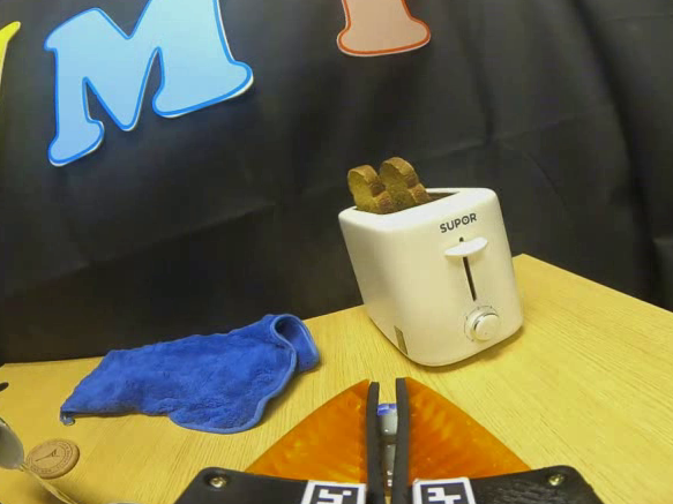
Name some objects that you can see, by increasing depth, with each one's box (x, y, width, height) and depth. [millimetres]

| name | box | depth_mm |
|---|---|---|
| white toaster | [339, 188, 184, 178] | 294 |
| blue cloth | [61, 314, 258, 120] | 333 |

